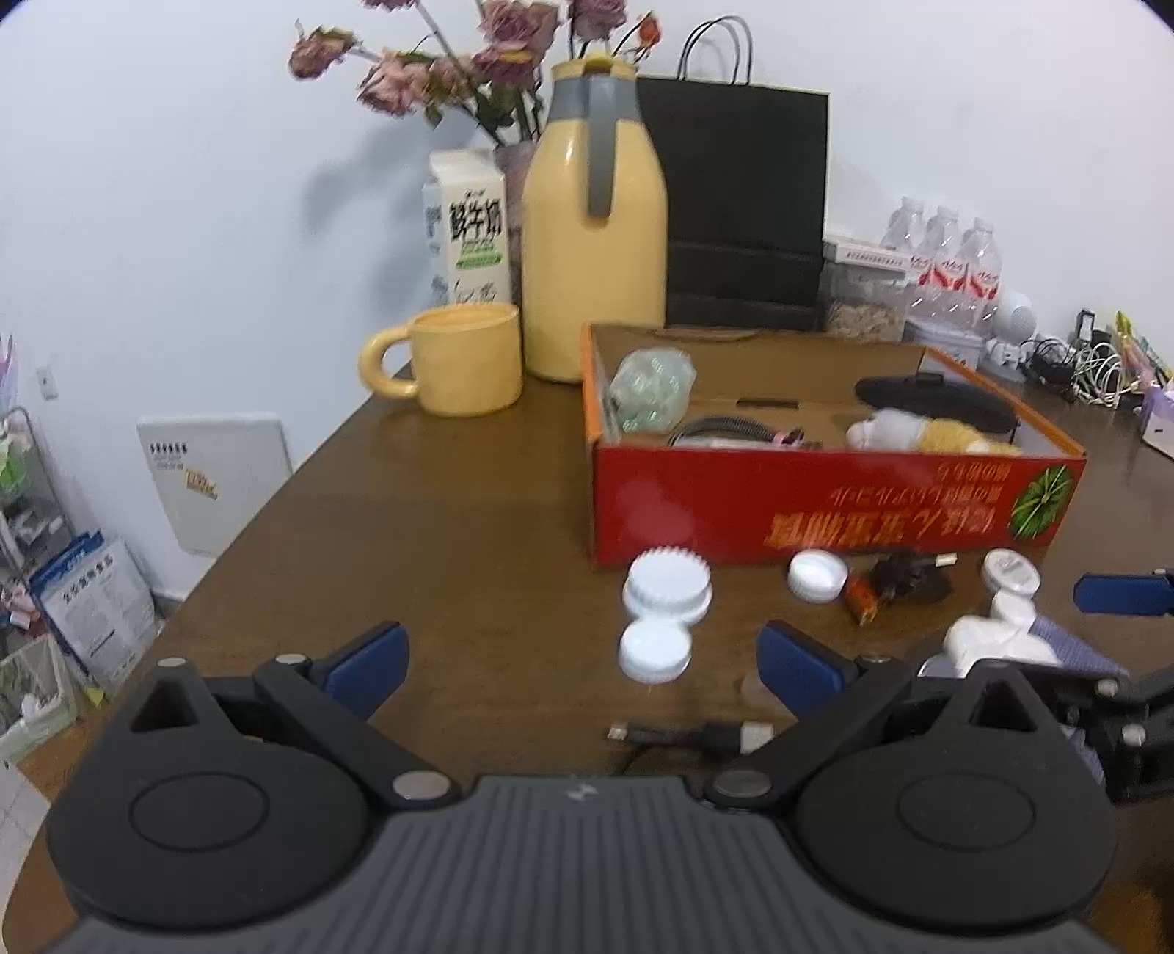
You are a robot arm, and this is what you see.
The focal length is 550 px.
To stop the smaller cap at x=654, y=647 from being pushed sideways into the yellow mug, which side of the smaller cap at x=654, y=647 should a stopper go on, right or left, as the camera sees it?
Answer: left
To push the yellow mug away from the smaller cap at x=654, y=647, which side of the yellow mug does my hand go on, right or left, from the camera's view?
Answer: right
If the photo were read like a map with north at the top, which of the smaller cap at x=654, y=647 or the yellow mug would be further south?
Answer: the smaller cap
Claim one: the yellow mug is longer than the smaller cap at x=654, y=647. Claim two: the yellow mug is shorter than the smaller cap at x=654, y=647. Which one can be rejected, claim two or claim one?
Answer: claim two
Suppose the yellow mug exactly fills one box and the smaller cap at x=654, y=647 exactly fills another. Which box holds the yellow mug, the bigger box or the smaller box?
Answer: the bigger box
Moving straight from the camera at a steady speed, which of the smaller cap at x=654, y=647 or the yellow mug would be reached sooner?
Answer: the smaller cap
